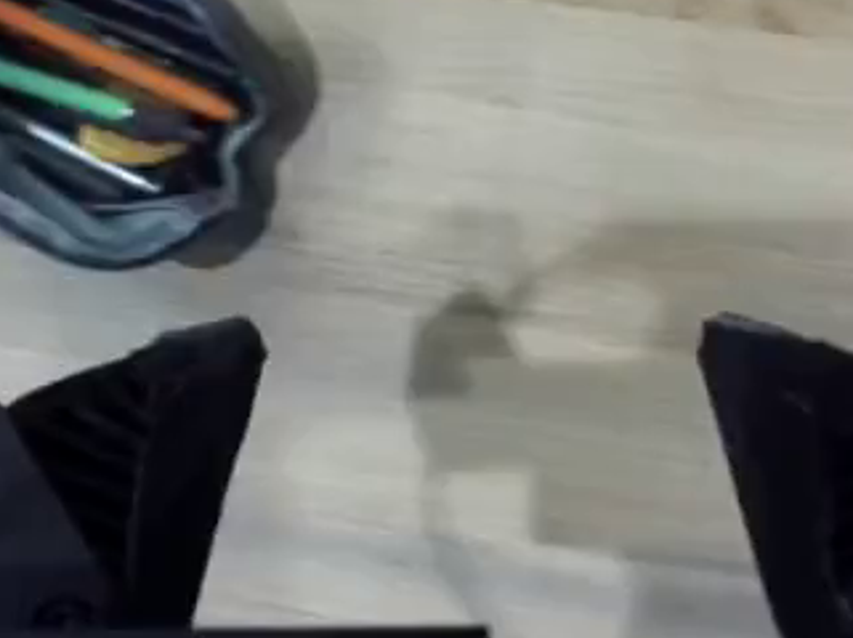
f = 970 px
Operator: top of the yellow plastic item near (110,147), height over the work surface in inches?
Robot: 1.5
